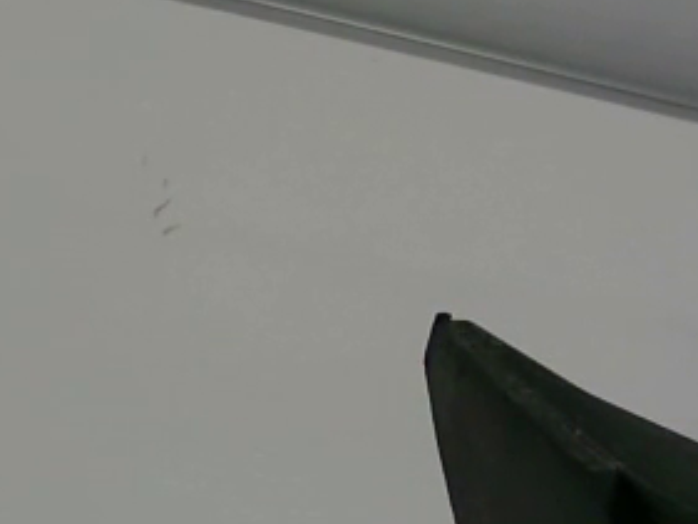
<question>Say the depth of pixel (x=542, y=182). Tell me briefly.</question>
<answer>The camera is separated from pixel (x=542, y=182) by 728 mm.</answer>
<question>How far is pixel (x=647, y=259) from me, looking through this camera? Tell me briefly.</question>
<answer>The distance between the lens and pixel (x=647, y=259) is 715 mm.</answer>
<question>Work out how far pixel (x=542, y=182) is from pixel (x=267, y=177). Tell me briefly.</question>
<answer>The direct distance between pixel (x=542, y=182) and pixel (x=267, y=177) works out to 215 mm.</answer>
